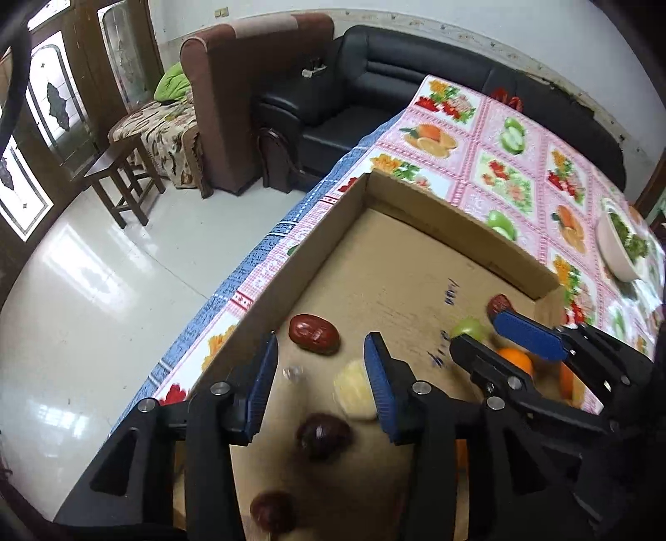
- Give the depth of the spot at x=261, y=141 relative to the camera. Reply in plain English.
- I'd say 1.162 meters.
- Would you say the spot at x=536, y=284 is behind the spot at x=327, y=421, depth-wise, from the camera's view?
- yes
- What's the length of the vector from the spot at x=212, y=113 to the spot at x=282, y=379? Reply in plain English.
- About 1.173 meters, straight-line.
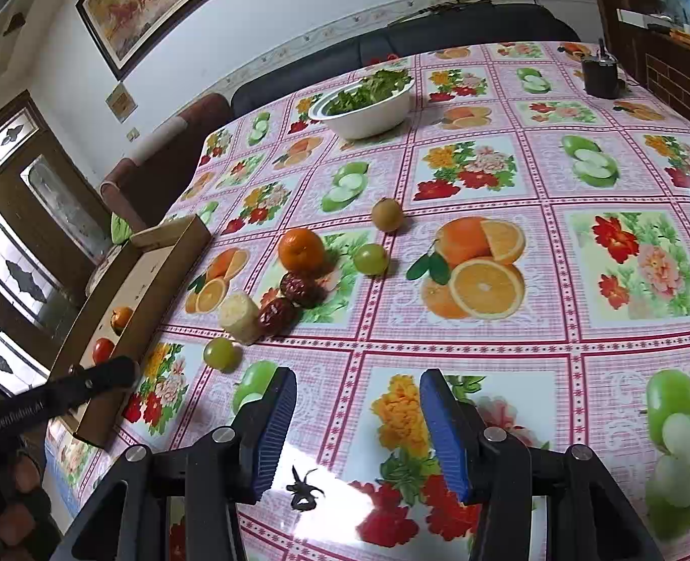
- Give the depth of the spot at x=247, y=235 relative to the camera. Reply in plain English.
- I'd say 0.340 meters.
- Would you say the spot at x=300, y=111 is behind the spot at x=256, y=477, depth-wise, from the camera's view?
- yes
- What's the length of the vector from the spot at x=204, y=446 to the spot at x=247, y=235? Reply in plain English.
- About 0.298 meters, straight-line.
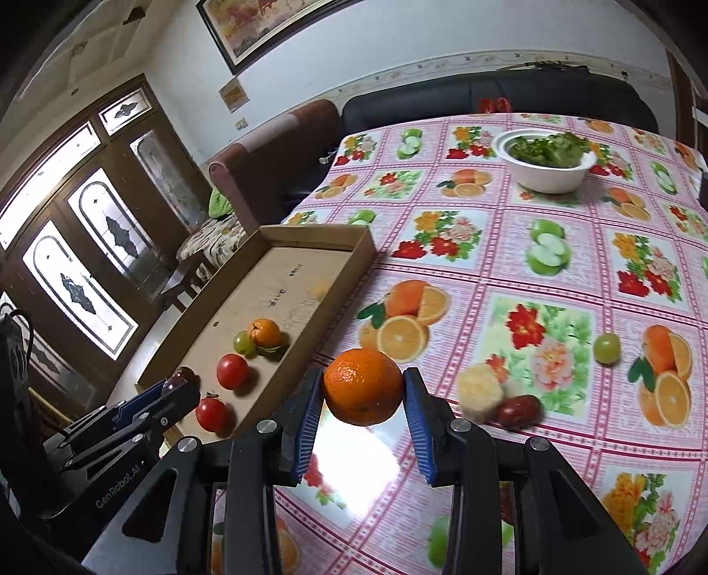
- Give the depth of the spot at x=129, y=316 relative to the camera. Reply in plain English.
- I'd say 2.186 meters.
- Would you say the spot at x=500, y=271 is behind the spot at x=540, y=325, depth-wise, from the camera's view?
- yes
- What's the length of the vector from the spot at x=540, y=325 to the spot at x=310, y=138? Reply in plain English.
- About 1.700 meters, straight-line.
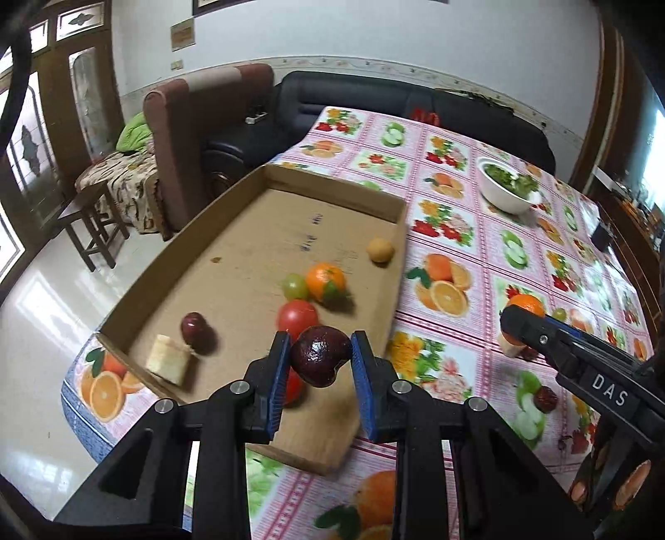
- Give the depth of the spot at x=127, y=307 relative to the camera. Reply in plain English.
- I'd say 0.179 meters.
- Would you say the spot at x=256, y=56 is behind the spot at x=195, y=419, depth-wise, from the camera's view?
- yes
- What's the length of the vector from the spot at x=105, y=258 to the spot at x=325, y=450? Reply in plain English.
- About 1.746 meters, straight-line.
